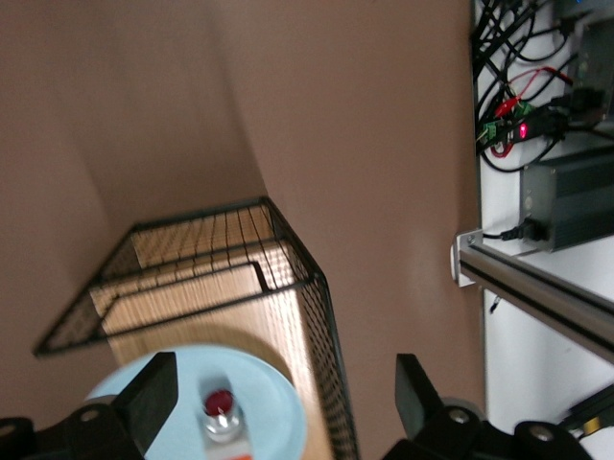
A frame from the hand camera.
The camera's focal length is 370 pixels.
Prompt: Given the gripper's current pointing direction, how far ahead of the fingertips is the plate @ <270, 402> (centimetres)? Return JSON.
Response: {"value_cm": 15.2}

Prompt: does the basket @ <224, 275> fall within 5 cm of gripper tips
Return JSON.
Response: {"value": false}

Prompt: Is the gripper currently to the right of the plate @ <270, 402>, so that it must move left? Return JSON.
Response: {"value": true}

